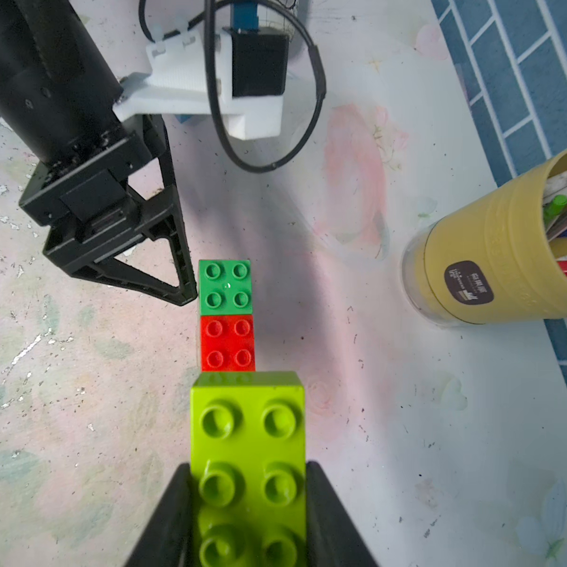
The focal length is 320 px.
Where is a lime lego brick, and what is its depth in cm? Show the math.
Pixel: (247, 418)
Edges: (191, 470), (305, 468)
Apparent size = √((305 - 191)² + (470 - 468)²) = 114 px
Physical size ≈ 2.9 cm
Depth = focal length · physical size / apparent size = 320 · 2.9 / 114 = 8.1 cm
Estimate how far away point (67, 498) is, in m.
0.28
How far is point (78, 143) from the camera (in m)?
0.16
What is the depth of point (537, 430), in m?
0.38
